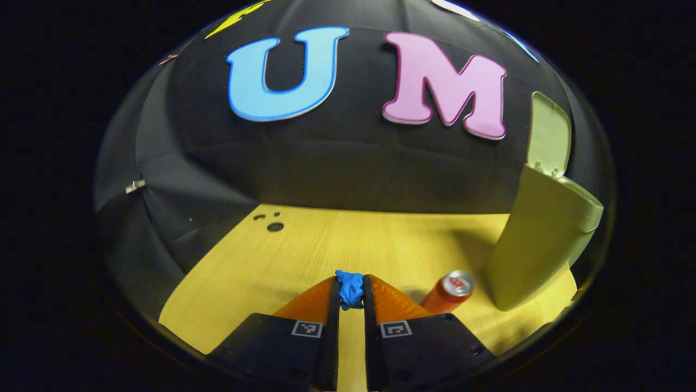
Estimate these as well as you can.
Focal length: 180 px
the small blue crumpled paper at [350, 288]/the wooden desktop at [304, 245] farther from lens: The wooden desktop
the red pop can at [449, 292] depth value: 17.7 centimetres
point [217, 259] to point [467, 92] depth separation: 5.5 centimetres
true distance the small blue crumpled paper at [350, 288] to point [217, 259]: 42.3 centimetres
